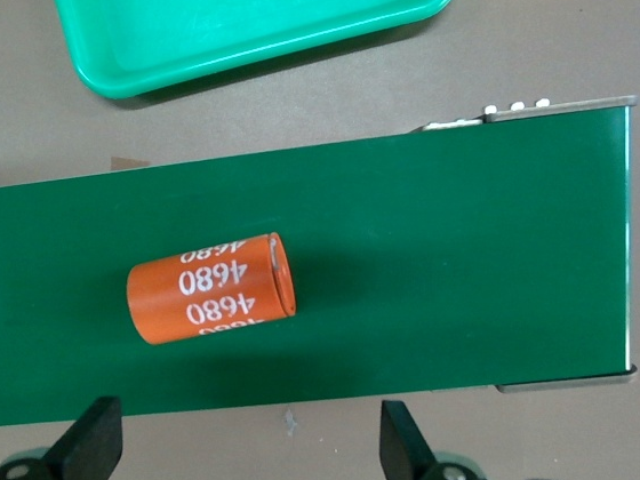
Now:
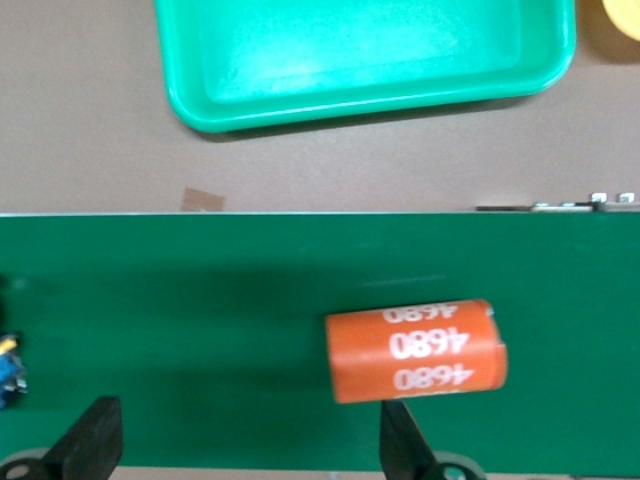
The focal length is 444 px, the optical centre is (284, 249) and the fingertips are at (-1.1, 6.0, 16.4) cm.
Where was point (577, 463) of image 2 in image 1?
[497, 373]
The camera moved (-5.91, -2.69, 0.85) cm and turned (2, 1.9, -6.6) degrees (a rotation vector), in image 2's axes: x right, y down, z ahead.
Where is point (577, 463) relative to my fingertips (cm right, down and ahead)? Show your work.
Match in image 1: (497, 373)
Lens distortion: small
With the camera's turn undone = (497, 373) rotated by (-2, -1.9, 6.6) degrees = (465, 411)
Shift in x = 465 - 577 = -112 px
Pixels from centre = 465 - 284 = 181 px
Depth = (focal length * move right - pixels from centre * move ahead) / shift = (444 * (-5.91) - 181 * 0.85) / (-112) = (-2624.04 - 153.85) / (-112) = -2777.89 / (-112) = 24.8 cm
Right of the camera: about 16.7 cm
Down from the camera: about 12.1 cm
From the fingertips = (right, down, depth) - fingertips = (16.7, 12.1, 24.8) - (-1.1, 6.0, 16.4) = (17.8, 6.1, 8.4) cm
Between the fingers? no
